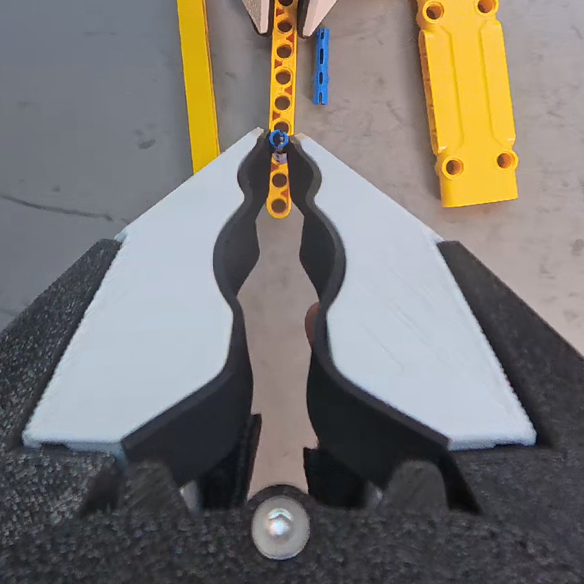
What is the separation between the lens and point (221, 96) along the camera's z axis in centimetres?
16.0

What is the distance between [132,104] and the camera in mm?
161

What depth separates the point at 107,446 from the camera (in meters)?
0.068

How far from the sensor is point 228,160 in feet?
0.377

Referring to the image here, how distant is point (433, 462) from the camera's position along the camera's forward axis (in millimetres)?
68
